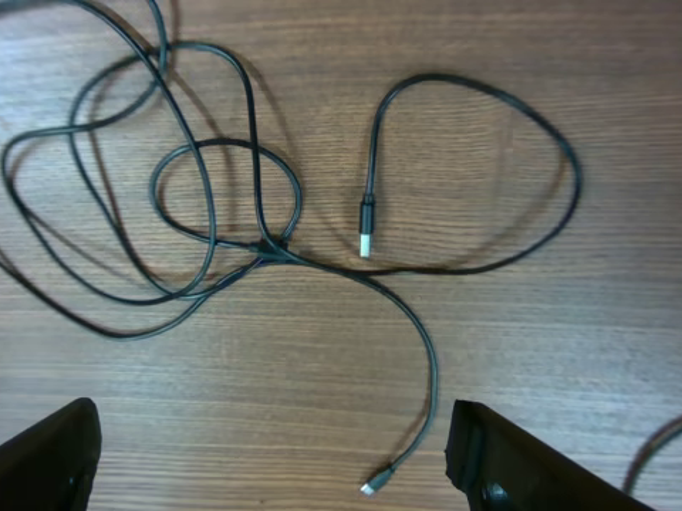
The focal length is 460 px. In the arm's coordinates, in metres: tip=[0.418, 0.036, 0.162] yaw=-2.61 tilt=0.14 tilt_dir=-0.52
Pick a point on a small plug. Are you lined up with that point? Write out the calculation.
Small plug: at (365, 215)
Where the gripper would land: (304, 225)
Error right in the image ≈ 0.033 m
Error up in the image ≈ 0.009 m
Image right, in the arm's axes = (cos(yaw), sin(yaw)) = (cos(-2.61), sin(-2.61)) = (-0.862, -0.507)
Image up, in the arm's axes = (-sin(yaw), cos(yaw)) = (0.507, -0.862)
Move = error right · image right + error up · image up = 0.033 · (-0.862, -0.507) + 0.009 · (0.507, -0.862) = (-0.024, -0.024) m
New position = tip + move = (0.418, 0.036) + (-0.024, -0.024) = (0.394, 0.012) m
Length of the move = √((-0.024)² + (-0.024)²) = 0.034 m
Lined up (within 0.02 m)? 0.034 ≥ 0.02, so no
